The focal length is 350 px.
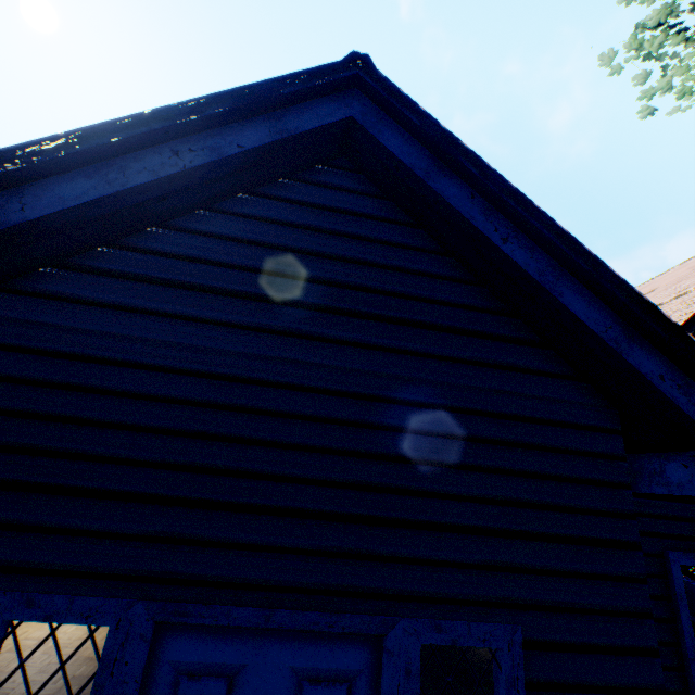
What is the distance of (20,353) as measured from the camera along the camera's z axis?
1.86 meters

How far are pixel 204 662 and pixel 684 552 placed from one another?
4.20 m

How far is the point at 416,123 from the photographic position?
206 cm

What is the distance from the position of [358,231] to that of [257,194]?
0.76 m

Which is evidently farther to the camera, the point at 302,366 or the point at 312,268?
the point at 312,268

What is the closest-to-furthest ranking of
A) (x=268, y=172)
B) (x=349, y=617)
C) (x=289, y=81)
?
1. (x=349, y=617)
2. (x=289, y=81)
3. (x=268, y=172)

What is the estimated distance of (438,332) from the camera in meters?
2.31

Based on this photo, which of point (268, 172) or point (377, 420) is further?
point (268, 172)

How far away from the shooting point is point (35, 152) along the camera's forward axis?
1.59m

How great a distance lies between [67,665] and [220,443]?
6033 mm

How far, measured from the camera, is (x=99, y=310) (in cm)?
201

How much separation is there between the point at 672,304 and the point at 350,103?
4964mm

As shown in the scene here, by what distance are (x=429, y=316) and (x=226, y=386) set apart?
4.47 ft

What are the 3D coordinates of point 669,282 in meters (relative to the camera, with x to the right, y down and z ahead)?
(5.79, -1.16, 6.25)

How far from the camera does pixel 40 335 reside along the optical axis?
6.27 ft

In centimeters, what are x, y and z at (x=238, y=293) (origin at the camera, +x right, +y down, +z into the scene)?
(-68, -34, 218)

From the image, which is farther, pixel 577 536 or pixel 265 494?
pixel 577 536

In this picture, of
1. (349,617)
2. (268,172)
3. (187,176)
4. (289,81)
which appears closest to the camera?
(349,617)

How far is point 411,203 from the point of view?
98.6 inches

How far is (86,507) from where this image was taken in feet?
5.52

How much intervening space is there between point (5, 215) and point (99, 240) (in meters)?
0.53

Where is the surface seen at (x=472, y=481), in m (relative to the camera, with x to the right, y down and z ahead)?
(0.73, 0.78, 2.02)

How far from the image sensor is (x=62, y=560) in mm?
1602
